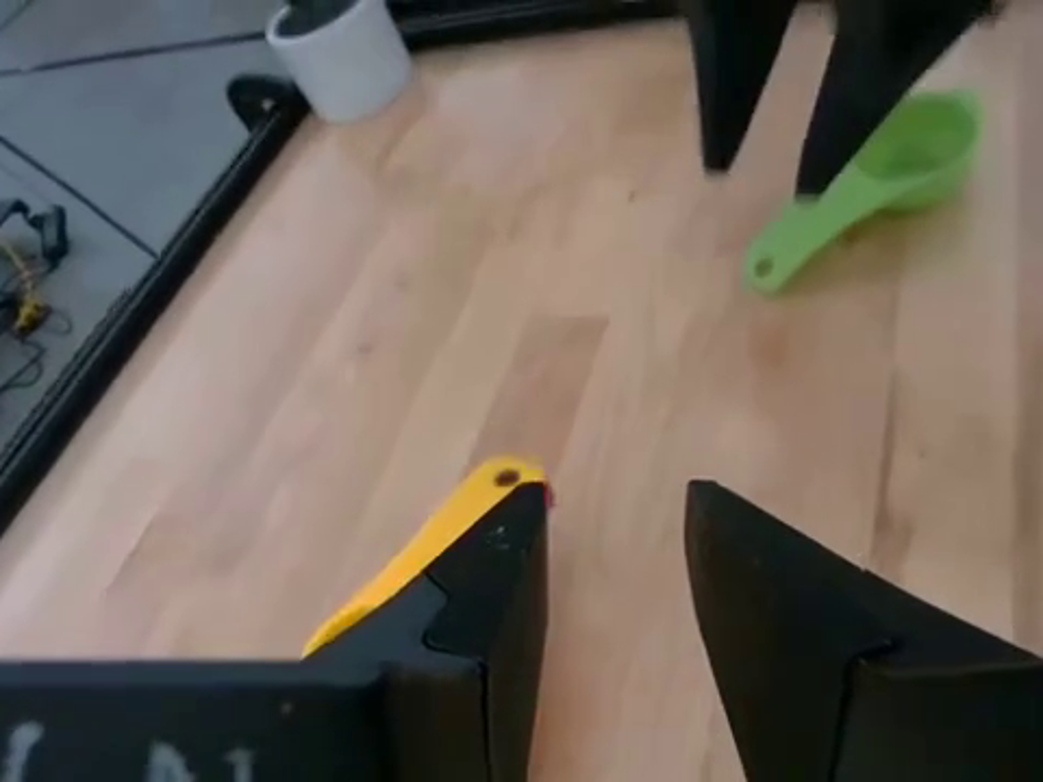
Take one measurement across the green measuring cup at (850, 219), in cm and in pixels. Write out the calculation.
Real size ≈ 13.5 cm
Opposite edges: (771, 292), (976, 104)
Size in pixels = √((976 - 771)² + (292 - 104)²) = 278 px
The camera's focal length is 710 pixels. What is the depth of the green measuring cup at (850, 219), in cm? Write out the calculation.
Depth = focal length × real size / size in pixels = 710 × 13.5 / 278 = 34.5 cm
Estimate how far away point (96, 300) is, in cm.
228.4
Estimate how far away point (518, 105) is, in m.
0.536
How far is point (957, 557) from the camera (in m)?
0.264
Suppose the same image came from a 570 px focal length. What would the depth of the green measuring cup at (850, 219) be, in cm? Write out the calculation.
Depth = focal length × real size / size in pixels = 570 × 13.5 / 278 = 27.7 cm
